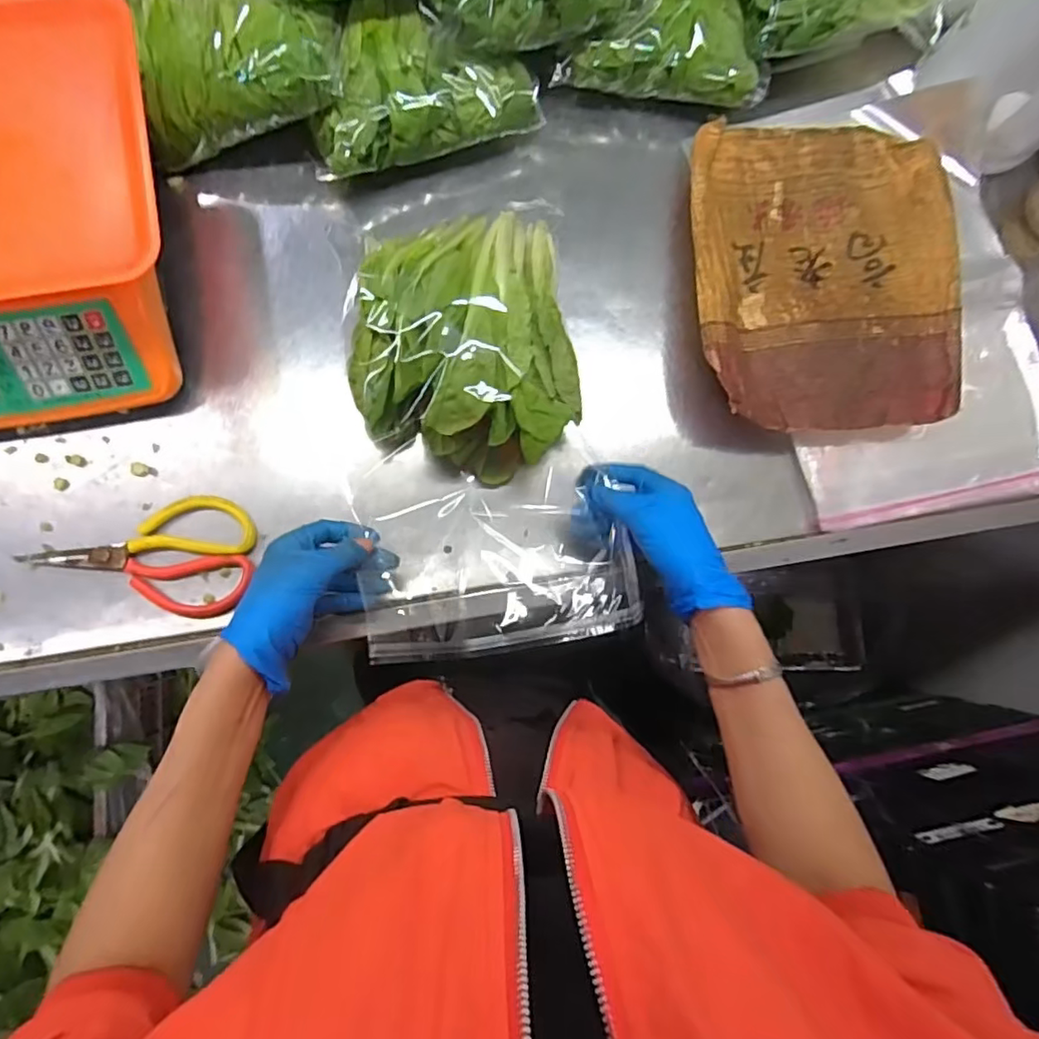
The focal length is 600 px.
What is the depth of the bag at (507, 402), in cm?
49.1
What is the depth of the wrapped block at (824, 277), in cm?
54.2
